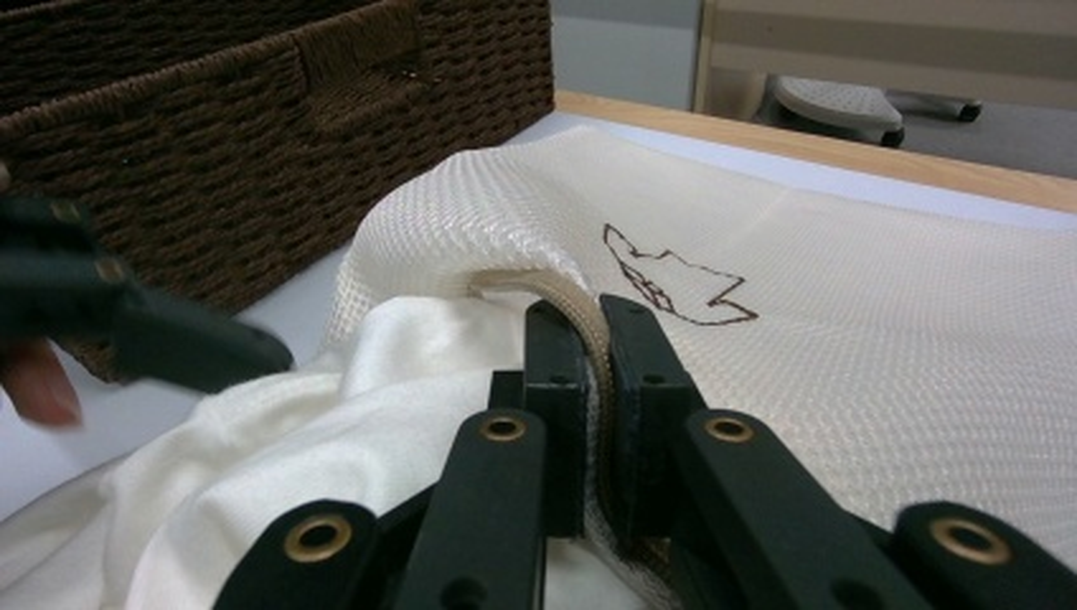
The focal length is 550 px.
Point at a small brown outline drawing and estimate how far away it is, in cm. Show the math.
Pixel: (643, 285)
Opposite edges: (618, 260), (757, 316)
Apparent size = sqrt((757 - 618)^2 + (316 - 260)^2) = 150 px
True size ≈ 7.1 cm
Depth = focal length * true size / apparent size = 550 * 7.1 / 150 = 26.0 cm
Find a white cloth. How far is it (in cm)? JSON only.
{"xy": [864, 324], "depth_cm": 24.0}
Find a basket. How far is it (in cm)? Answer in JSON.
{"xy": [227, 120], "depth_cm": 25.7}
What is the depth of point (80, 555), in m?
0.177
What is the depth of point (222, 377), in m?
0.144
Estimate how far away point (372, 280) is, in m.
0.161
